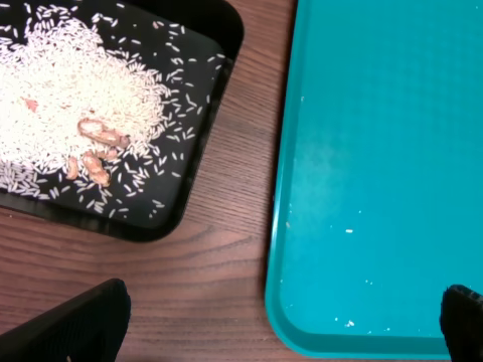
Q1. How far ahead of the fingertips, in the direction they point, is the teal tray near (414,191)?
1) 28.9 inches 2) 18.9 inches 3) 12.4 inches 4) 8.2 inches
A1. 4

Q2. Estimate the left/right move needed to align the gripper with the small brown food scrap near (92,129).
1) 5.5 inches left 2) 5.5 inches right
A2. 1

Q3. How much farther forward along the approach axis is the small brown food scrap near (92,129) than the fingertips?
1) 2.0 inches 2) 4.3 inches 3) 2.9 inches 4) 6.2 inches
A3. 4

Q4. Do I correct left or right to get aligned with the teal tray?
1) right 2) left
A4. 1

